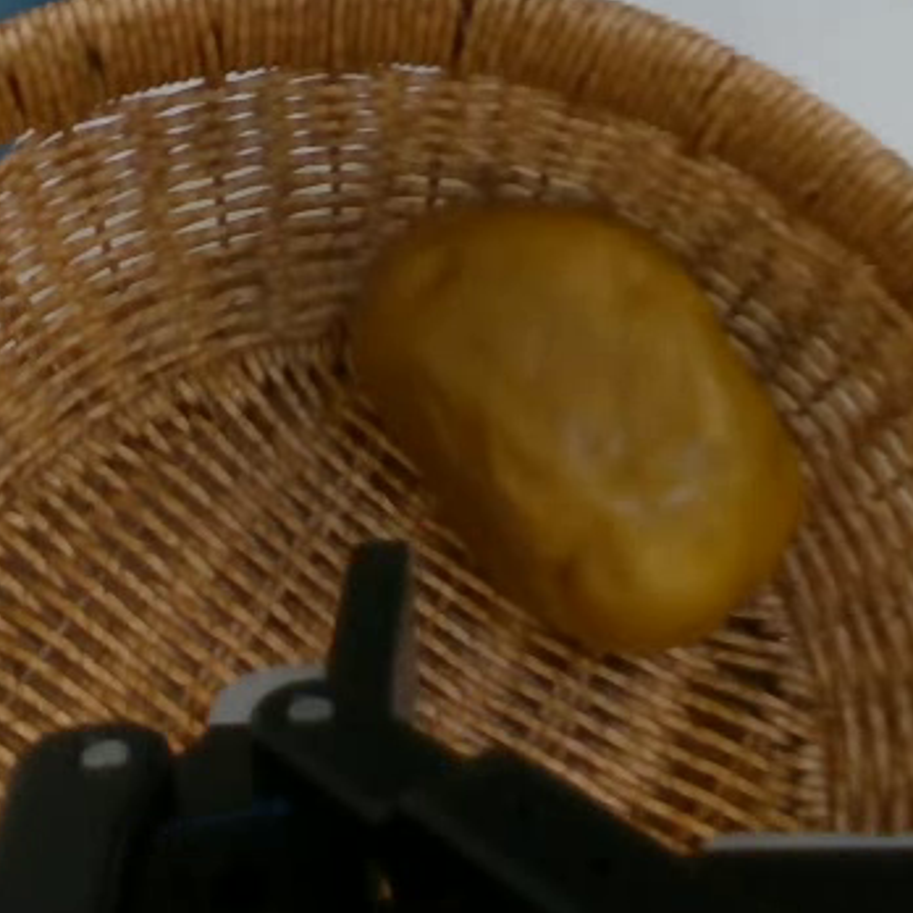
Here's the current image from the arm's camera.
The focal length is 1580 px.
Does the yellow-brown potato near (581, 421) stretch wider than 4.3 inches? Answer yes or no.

no

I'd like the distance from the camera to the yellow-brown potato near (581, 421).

10.6 inches

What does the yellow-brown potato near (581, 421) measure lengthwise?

3.5 inches

